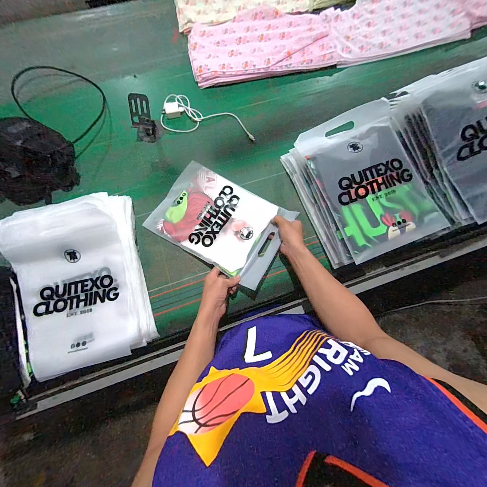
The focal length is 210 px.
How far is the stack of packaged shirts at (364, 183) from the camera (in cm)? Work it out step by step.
Edge pixels: (329, 119), (393, 250)
Real size ≈ 38.4 cm
Size in pixels = √((393 - 329)² + (250 - 119)²) = 146 px
Distance = focal length × real size / size in pixels = 210 × 38.4 / 146 = 55.2 cm
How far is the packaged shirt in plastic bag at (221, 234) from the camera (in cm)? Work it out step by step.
Edge pixels: (169, 189), (276, 254)
Real size ≈ 34.1 cm
Size in pixels = √((276 - 169)² + (254 - 189)²) = 125 px
Distance = focal length × real size / size in pixels = 210 × 34.1 / 125 = 57.3 cm
